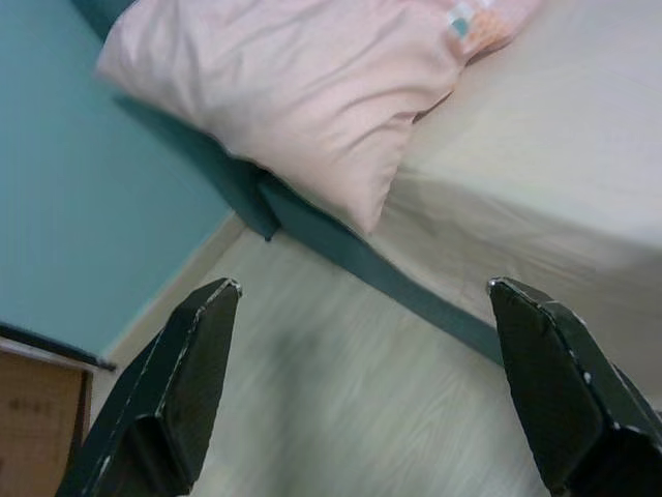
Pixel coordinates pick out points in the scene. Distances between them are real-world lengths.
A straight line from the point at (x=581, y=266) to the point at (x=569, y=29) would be 0.306 m long.
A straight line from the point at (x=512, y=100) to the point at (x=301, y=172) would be 0.260 m long.
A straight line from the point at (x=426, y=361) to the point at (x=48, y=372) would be 0.743 m long.
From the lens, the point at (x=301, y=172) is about 0.451 m away.
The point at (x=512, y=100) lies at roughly 0.485 m from the camera.
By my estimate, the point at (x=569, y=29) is 0.511 m from the camera.
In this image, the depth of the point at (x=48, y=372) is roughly 0.828 m.
